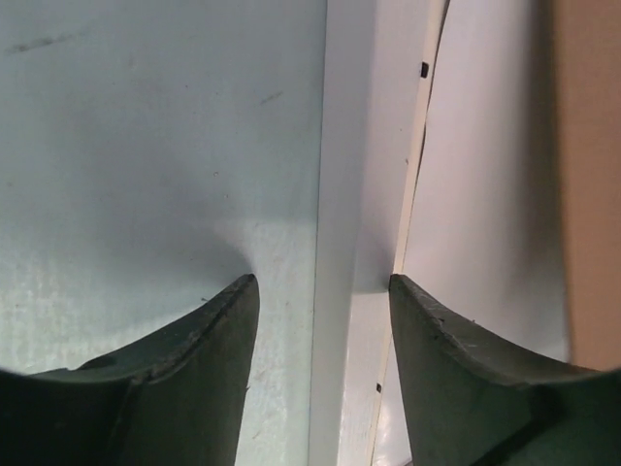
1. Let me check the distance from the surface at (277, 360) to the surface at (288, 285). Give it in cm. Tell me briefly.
The surface at (288, 285) lies at a distance from the surface at (277, 360) of about 3.7cm.
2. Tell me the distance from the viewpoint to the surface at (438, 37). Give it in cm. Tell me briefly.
The surface at (438, 37) sits 13.2cm from the camera.
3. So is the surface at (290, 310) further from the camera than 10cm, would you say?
Yes
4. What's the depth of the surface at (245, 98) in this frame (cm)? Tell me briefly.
The camera is separated from the surface at (245, 98) by 12.3cm.
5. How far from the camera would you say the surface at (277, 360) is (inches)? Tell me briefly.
The z-distance from the camera to the surface at (277, 360) is 6.9in.
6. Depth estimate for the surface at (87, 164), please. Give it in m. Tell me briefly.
Seen from the camera, the surface at (87, 164) lies at a depth of 0.111m.
